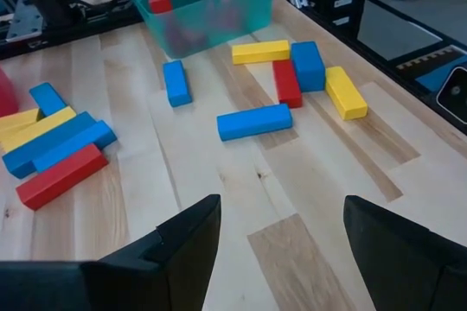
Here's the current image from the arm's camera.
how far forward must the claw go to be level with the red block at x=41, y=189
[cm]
12.8 centimeters
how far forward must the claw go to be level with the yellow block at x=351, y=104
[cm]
19.1 centimeters
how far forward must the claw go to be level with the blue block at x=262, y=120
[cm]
18.2 centimeters
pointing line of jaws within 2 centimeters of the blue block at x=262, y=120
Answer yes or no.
yes
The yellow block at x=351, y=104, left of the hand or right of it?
right
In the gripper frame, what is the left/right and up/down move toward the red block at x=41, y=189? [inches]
left by 8.1 inches / down by 2.2 inches
